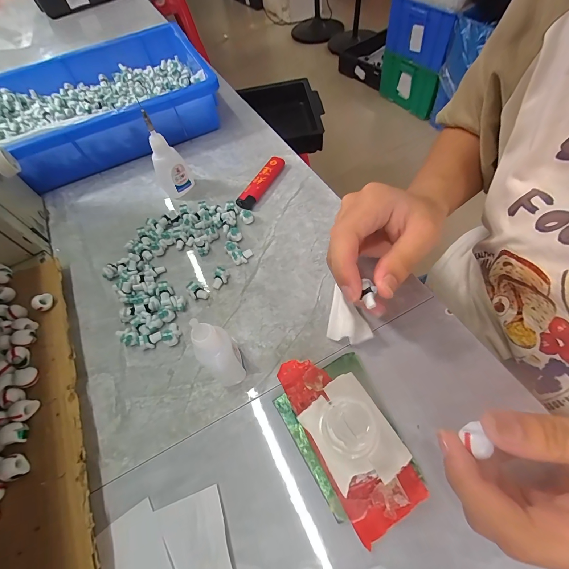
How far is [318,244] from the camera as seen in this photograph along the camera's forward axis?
27.5 centimetres

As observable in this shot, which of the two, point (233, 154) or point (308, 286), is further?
point (233, 154)

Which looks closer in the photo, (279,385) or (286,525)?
(286,525)

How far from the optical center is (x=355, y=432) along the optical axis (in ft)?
0.571

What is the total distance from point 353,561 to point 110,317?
0.816 feet

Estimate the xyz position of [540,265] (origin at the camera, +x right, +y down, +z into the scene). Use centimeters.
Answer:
(19.5, -1.5, 22.0)

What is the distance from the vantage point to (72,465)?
0.606ft

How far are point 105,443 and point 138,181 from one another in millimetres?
290

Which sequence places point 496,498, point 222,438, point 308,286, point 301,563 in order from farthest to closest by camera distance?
point 308,286, point 222,438, point 301,563, point 496,498

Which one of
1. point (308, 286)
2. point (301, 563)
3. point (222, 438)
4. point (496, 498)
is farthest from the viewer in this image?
point (308, 286)

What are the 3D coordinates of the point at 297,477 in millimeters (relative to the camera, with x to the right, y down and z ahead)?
(8, 120, 180)

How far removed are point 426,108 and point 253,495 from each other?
1960 millimetres

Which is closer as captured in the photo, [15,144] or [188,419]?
[188,419]

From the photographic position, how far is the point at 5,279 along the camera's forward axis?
0.270 m

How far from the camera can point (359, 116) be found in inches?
69.78

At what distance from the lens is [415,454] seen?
0.178 m

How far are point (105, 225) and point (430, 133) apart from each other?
180.7 cm

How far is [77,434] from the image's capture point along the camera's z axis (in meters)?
0.192

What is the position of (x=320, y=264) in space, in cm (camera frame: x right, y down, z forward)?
(3.2, -1.8, 26.2)

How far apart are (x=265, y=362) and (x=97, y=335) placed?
5.94 inches

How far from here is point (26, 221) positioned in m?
0.295

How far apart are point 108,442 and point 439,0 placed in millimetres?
2030

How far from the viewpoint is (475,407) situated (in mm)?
190
